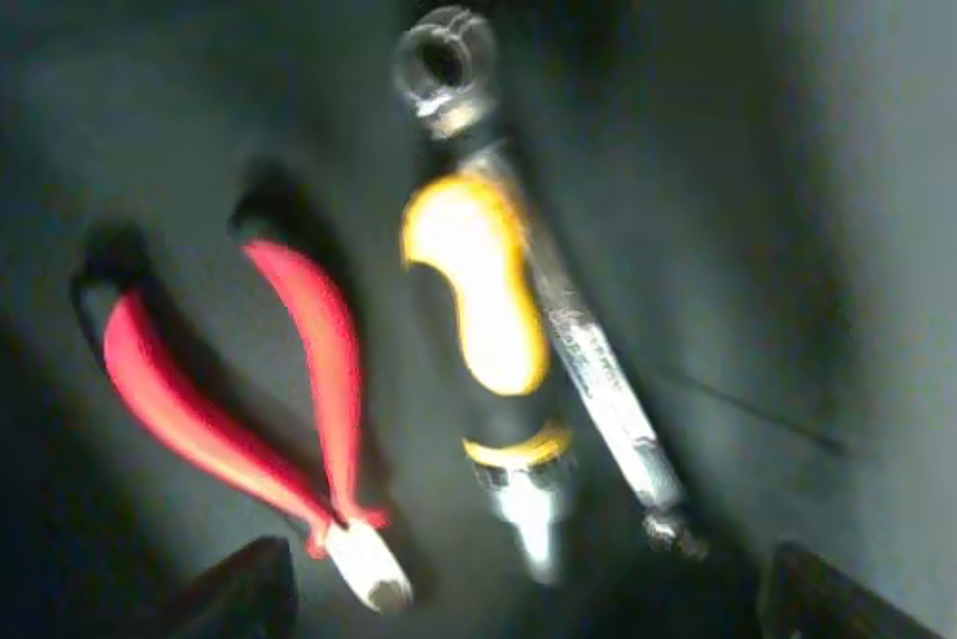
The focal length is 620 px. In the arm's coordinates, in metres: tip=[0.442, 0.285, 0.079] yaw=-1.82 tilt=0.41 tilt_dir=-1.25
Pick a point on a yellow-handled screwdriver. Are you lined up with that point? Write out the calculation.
Yellow-handled screwdriver: pixel (486, 329)
Going straight down, the gripper lands at: (425, 413)
Offset right in the image: about 0.009 m
Offset up in the image: about 0.028 m
Image right, in the arm's axes = (cos(yaw), sin(yaw)) = (cos(-1.82), sin(-1.82)) = (-0.247, -0.969)
Image up, in the arm's axes = (-sin(yaw), cos(yaw)) = (0.969, -0.247)
Move = offset right * image right + offset up * image up = 0.009 * (-0.247, -0.969) + 0.028 * (0.969, -0.247) = (0.025, -0.016) m
New position = tip + move = (0.442, 0.285) + (0.025, -0.016) = (0.467, 0.269) m
Distance to move = sqrt(0.025^2 + (-0.016)^2) = 0.030 m
Lined up (within 0.02 m)? 0.030 >= 0.02, so no
